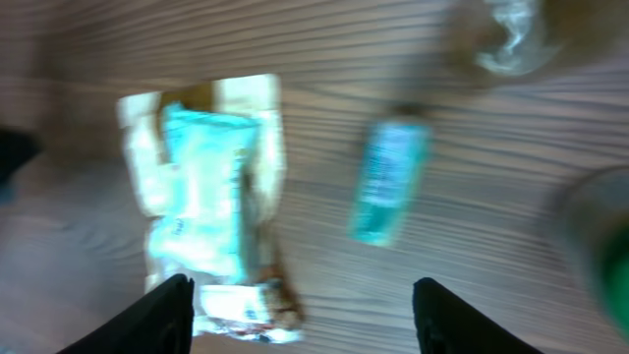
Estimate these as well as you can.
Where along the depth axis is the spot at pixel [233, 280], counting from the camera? Looks like 258 mm.
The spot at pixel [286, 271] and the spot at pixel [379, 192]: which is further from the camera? I'd go with the spot at pixel [286, 271].
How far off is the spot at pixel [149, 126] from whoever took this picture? It's 273 mm away.
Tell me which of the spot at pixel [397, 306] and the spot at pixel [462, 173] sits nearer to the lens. The spot at pixel [462, 173] is closer to the camera.
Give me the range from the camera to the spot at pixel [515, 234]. Maybe 206 mm.
